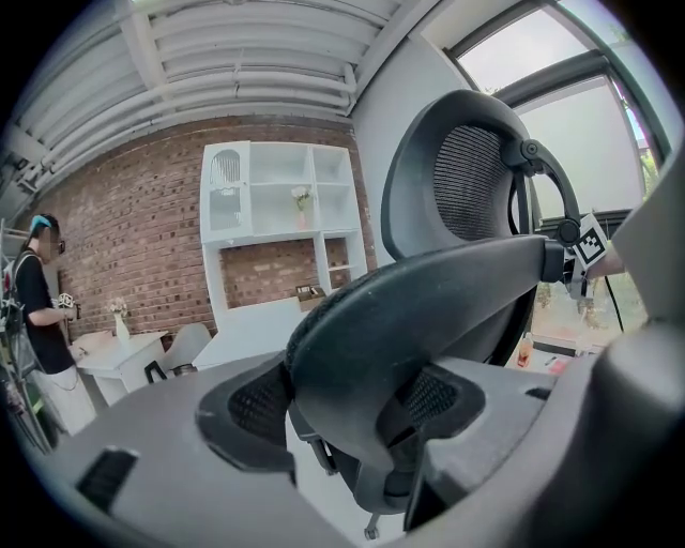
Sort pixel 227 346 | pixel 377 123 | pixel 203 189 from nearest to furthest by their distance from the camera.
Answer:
pixel 227 346 < pixel 203 189 < pixel 377 123

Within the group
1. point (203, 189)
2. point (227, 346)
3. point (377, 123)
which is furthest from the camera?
point (377, 123)

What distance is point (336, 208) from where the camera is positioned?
4.145 feet

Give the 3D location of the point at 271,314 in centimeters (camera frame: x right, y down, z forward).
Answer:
(-46.9, 27.2, 97.6)

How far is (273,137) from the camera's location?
113.6 cm

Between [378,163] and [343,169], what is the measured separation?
1.227ft

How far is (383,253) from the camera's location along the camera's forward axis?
1464 mm

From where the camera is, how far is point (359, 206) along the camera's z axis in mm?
1472

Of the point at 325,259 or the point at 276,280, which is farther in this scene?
the point at 276,280

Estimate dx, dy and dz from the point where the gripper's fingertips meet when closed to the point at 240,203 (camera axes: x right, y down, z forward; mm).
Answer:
(-605, -447, 689)

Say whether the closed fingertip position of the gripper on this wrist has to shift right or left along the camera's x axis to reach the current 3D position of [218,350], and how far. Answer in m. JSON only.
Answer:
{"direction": "left", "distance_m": 0.556}

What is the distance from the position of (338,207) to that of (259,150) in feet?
2.370

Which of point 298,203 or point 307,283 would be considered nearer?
point 298,203

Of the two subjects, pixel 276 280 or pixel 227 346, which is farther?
pixel 276 280

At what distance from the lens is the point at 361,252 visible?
45.67 inches

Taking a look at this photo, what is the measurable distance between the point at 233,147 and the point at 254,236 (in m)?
0.621

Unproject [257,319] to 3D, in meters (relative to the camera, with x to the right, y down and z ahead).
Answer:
(-0.532, 0.292, 0.905)

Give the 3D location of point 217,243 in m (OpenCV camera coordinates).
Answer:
(-0.745, -0.169, 0.808)

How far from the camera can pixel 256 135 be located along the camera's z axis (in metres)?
1.075

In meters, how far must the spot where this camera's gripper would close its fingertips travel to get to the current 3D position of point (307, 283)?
1.216

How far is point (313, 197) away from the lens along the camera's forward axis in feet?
3.212

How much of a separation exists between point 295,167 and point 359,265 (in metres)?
0.912

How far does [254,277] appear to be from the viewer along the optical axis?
1125 mm

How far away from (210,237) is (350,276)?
106.7cm

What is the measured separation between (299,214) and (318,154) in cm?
51.5

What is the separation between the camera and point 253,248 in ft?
3.669

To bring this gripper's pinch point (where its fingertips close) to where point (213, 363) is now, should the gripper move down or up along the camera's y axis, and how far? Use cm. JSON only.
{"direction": "down", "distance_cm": 29.5}
